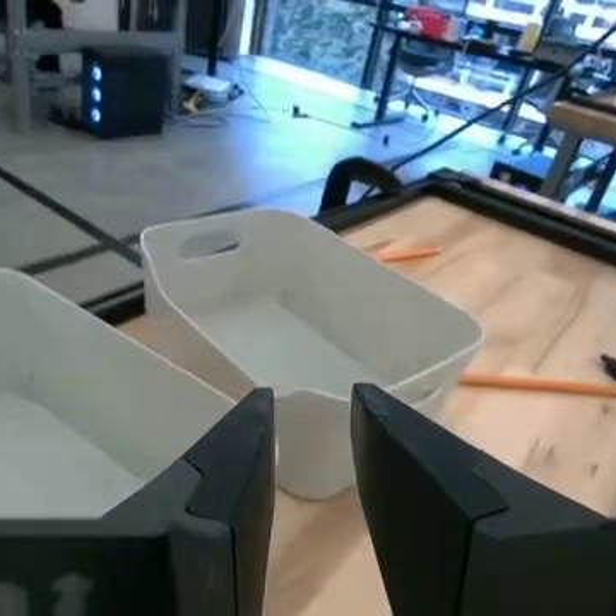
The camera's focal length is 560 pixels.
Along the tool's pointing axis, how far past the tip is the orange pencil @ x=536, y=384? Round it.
28 cm more.
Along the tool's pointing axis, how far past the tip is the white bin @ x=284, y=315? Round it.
33 cm more.
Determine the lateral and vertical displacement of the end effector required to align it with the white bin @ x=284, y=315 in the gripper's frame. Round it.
The alignment correction needed for the white bin @ x=284, y=315 in the gripper's own frame is 1 cm to the right and 10 cm down.
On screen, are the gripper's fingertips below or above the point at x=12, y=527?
The gripper's fingertips appear above the point at x=12, y=527 in the shot.
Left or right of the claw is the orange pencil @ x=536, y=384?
Confirmed: right.
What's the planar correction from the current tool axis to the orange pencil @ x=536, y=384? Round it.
It's 20 cm to the right and 14 cm down.
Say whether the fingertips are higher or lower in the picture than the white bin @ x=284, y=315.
The fingertips are lower in the picture.
